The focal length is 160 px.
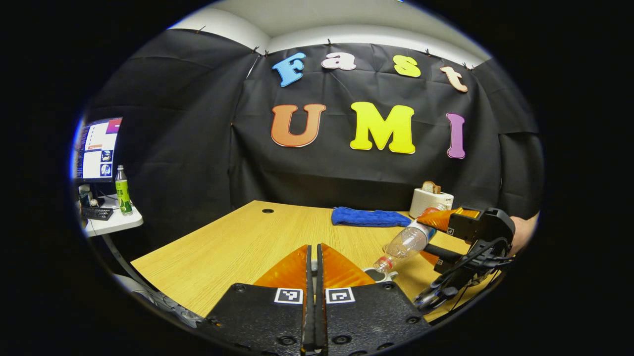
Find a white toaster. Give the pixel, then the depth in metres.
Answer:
(430, 200), 0.524 metres

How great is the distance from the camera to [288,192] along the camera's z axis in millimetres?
817

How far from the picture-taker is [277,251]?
35.9 cm

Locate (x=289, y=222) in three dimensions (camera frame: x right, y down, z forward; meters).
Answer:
(-0.099, 0.170, 0.567)

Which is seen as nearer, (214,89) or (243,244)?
(243,244)

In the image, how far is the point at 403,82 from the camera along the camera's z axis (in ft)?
2.121

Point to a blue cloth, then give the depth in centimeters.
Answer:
(370,217), 60.3 centimeters

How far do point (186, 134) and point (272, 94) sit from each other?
57.2 centimetres

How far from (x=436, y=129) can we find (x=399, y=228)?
61.3 centimetres

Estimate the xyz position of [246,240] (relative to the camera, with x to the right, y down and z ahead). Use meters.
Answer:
(-0.197, 0.188, 0.392)

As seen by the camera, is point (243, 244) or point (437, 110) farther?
point (437, 110)

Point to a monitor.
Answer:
(97, 148)

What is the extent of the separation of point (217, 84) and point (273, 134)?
0.529m

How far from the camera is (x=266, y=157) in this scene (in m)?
0.813

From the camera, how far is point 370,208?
74.9 centimetres

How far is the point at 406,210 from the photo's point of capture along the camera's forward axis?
2.352 ft

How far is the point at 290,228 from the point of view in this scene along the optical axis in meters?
0.516

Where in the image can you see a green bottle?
[123, 190]

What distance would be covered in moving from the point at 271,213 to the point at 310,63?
1070 millimetres

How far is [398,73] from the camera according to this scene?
2.121 ft

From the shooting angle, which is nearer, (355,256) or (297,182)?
(355,256)
